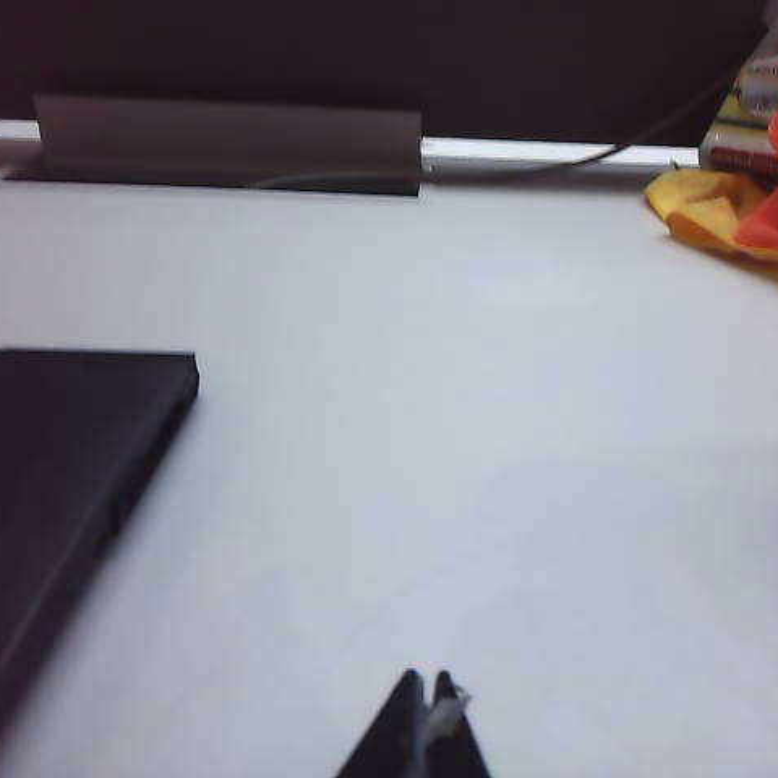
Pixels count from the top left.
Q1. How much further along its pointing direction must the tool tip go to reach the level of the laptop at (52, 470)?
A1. 17.0cm

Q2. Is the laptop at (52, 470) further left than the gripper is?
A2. yes

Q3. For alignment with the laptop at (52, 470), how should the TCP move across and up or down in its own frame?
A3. left 17.1cm; down 10.3cm

